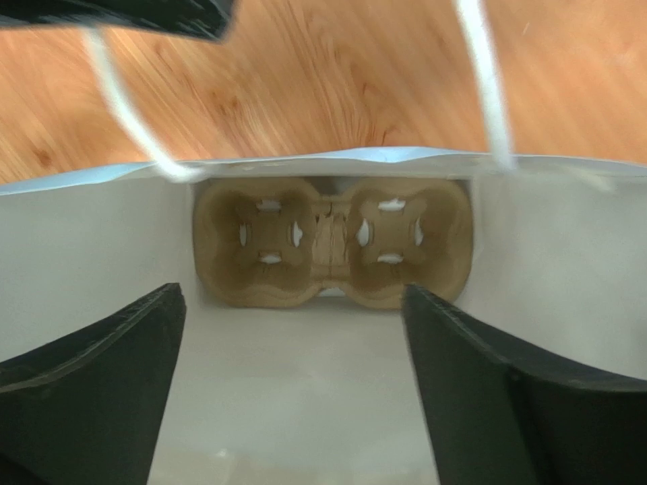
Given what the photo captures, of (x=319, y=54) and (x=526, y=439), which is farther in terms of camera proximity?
(x=319, y=54)

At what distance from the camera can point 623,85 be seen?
36.0 cm

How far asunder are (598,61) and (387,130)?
0.568 ft

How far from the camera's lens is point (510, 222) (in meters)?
0.369

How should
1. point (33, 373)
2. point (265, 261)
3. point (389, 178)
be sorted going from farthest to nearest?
1. point (265, 261)
2. point (389, 178)
3. point (33, 373)

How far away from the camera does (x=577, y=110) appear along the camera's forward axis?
1.194ft

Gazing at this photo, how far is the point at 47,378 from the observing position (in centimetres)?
6.8

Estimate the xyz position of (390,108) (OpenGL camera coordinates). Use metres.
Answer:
(0.055, 0.111, -0.363)

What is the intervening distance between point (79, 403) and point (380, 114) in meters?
0.331

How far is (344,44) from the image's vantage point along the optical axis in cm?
35.3

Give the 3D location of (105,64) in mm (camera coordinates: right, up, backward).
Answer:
(-185, 151, -354)

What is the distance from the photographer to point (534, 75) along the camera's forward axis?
35.8 cm

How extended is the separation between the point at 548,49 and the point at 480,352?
35.1 cm

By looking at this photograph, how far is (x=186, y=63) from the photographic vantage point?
35.4cm

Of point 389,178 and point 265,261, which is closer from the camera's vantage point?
point 389,178

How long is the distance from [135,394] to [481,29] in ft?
1.201

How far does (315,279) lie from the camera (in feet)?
1.176

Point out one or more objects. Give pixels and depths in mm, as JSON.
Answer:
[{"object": "cup carrier", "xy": [331, 243], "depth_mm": 358}]
